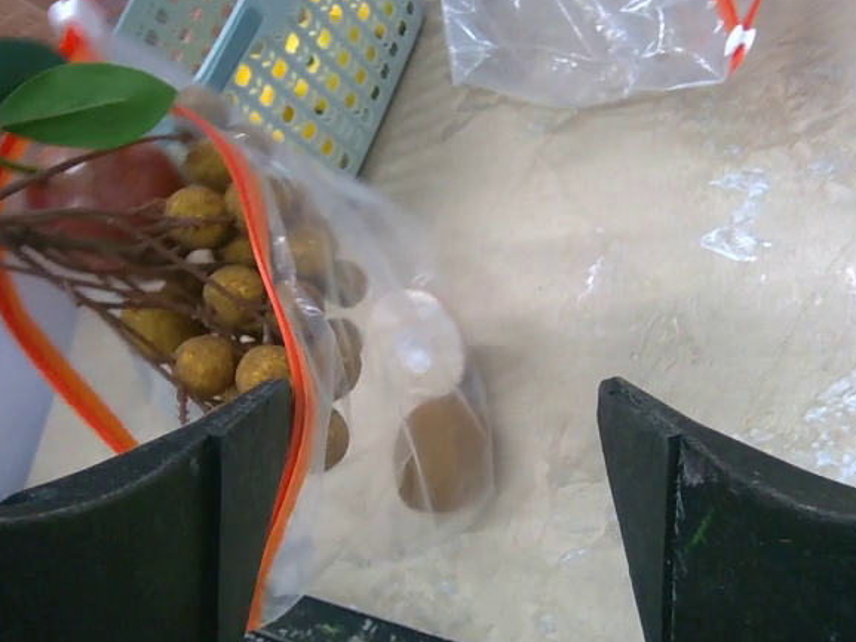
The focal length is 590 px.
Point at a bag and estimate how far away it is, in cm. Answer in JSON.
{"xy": [552, 36], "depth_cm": 36.9}
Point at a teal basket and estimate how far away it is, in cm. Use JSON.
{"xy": [306, 46], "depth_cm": 43.0}
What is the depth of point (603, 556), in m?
0.319
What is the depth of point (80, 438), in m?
0.643
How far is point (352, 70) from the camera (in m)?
0.476
